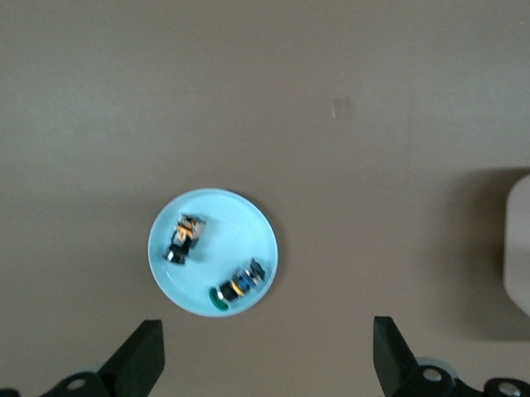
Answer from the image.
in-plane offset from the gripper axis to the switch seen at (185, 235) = left 14.2 centimetres, down 2.9 centimetres
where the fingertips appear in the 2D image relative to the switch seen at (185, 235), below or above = below
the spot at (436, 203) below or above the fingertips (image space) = above
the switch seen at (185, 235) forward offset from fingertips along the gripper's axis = 33.4 centimetres
